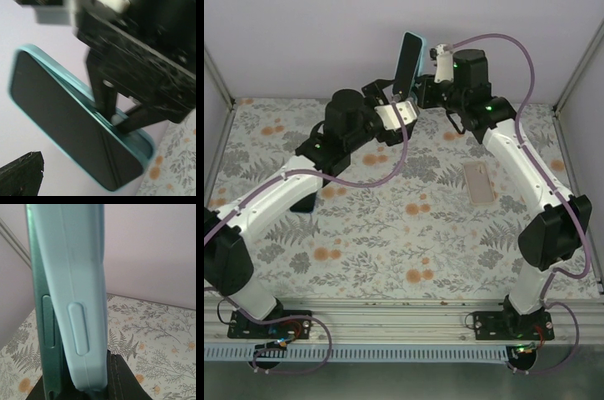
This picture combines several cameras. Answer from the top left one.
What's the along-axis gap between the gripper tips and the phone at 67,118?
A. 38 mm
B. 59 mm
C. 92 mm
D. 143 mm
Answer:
B.
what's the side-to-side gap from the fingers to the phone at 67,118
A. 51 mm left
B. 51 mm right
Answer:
A.
